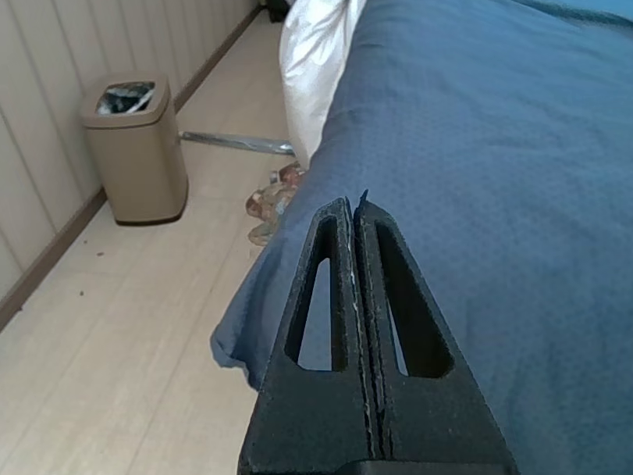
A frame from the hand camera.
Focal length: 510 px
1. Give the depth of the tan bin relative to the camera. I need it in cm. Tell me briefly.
Seen from the camera, the tan bin lies at a depth of 94.7 centimeters.
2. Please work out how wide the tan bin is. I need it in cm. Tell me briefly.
The breadth of the tan bin is about 16.8 centimeters.
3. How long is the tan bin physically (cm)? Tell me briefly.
The overall length of the tan bin works out to 31.2 centimeters.
